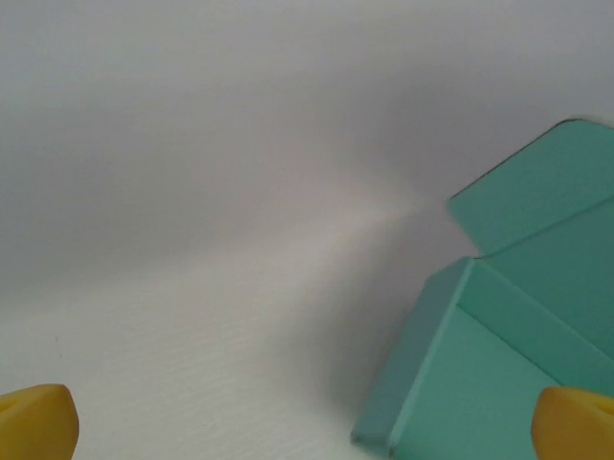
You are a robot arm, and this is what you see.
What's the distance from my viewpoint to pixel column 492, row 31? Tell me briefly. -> The camera is 15.1 in from pixel column 492, row 31.
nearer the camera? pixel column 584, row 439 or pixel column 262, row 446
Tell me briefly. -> Pixel column 584, row 439, I think.
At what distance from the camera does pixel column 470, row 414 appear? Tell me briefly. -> 10.0 in, roughly.
